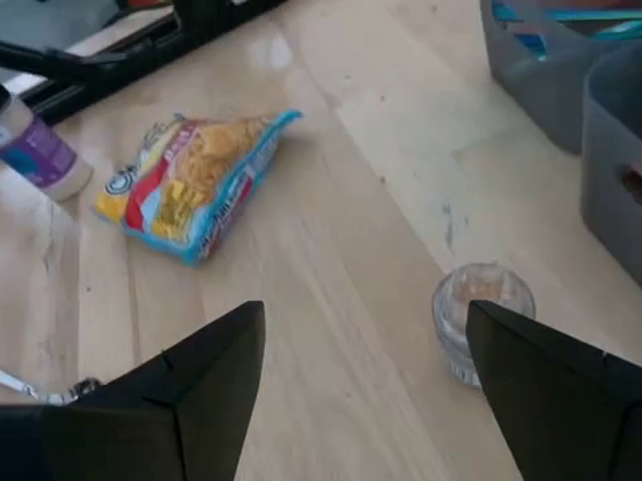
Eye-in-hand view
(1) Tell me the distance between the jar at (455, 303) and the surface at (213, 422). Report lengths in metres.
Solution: 0.120 m
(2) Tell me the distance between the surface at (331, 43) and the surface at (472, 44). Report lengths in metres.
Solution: 0.131 m
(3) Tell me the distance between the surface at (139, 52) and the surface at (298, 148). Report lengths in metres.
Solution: 0.263 m
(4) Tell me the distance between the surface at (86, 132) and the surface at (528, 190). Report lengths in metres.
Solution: 0.432 m
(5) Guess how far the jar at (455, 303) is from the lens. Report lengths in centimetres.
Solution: 16.8 cm
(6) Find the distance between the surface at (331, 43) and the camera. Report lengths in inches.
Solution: 15.8 in
